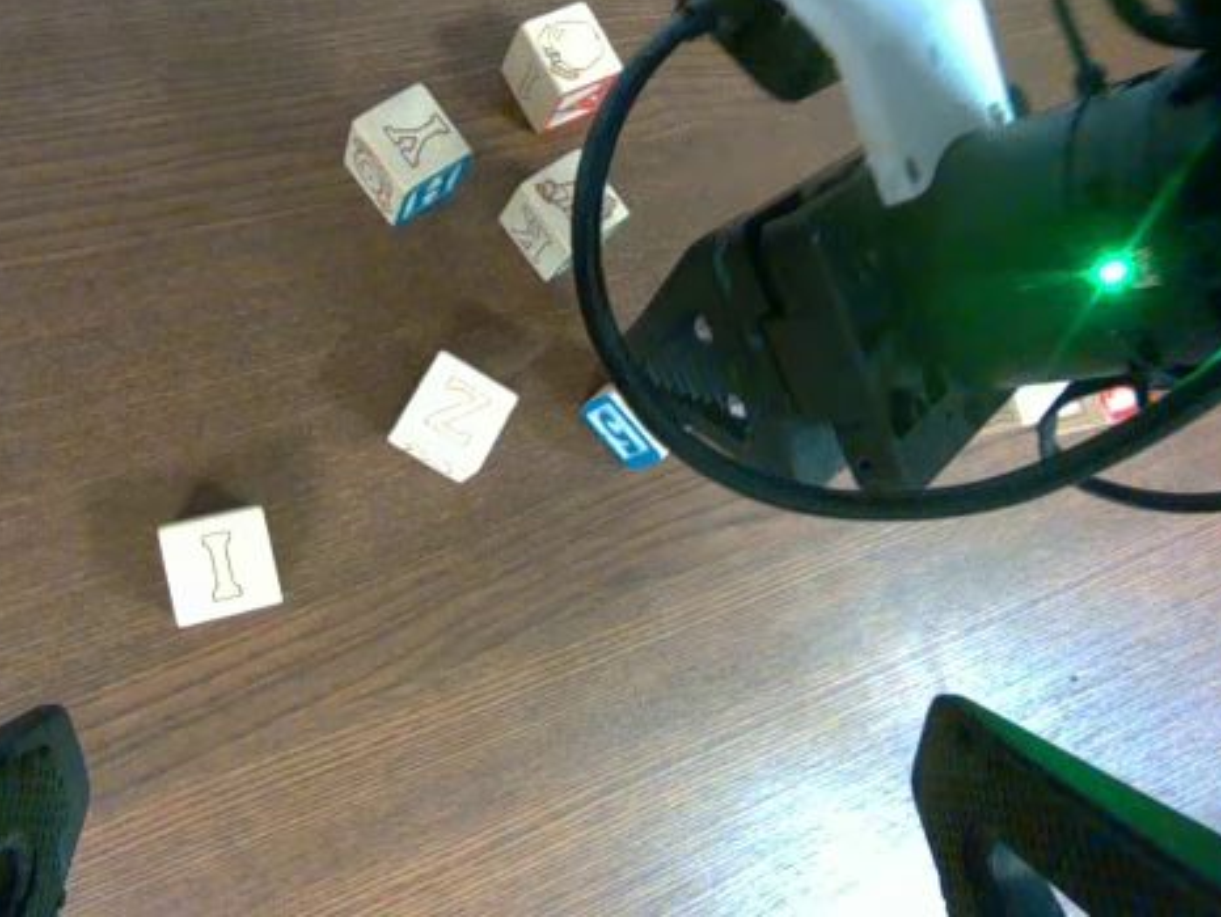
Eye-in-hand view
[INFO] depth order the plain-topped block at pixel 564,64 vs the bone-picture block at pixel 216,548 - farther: plain-topped block
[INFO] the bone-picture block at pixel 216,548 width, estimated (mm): 29
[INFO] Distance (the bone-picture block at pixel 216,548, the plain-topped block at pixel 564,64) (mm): 209
